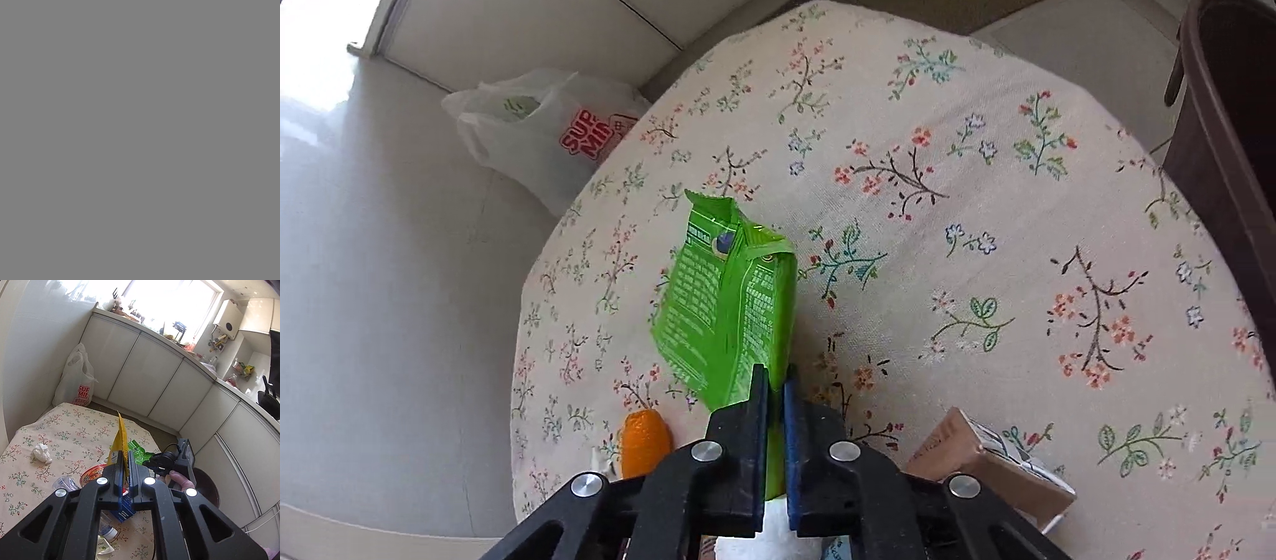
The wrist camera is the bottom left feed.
which is deeper the plastic bag at pixel (76,381) or the cabinets at pixel (145,370) -> From the camera's viewpoint, the farther of the plastic bag at pixel (76,381) and the cabinets at pixel (145,370) is the cabinets.
At what distance from the camera does the crumpled tissue at pixel (41,453) appear in millimeters? -> The distance between the lens and the crumpled tissue at pixel (41,453) is 270 mm.
Please tell me the depth of point (116,308) as seen from the camera. Use millimeters. -> The camera's distance to point (116,308) comes out to 1067 mm.
How far is point (108,536) from me, looking through this camera in millimeters? -> The picture puts point (108,536) at a depth of 193 mm.
